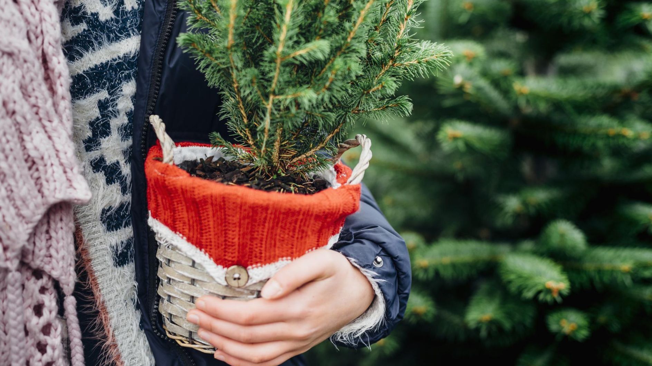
how wide the wicker basket seen at (202,268) is? In centimetres, please.
16.4 centimeters

Can you tell how far the wicker basket seen at (202,268) is from the camera? In centimetres, please.
Estimated at 43.1 centimeters.

Find the distance between the red knitted fabric wrap and the camera. In centimetres, please.
Maybe 40.5 centimeters.

Sanity check: how long is the red knitted fabric wrap really? In centimetres, please.
Estimated 14.7 centimeters.

